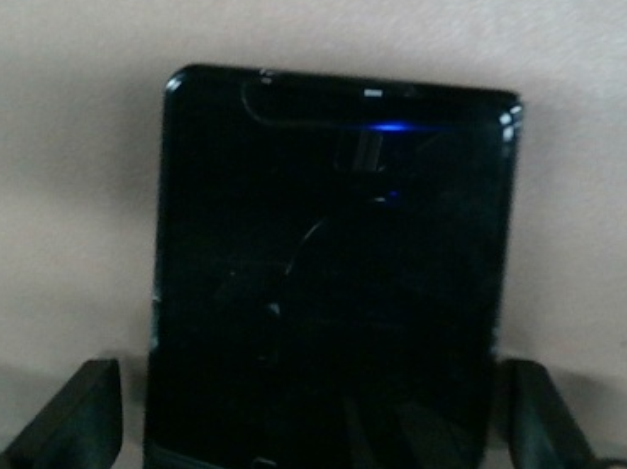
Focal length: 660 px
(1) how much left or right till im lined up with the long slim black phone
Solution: Right 0.005 m
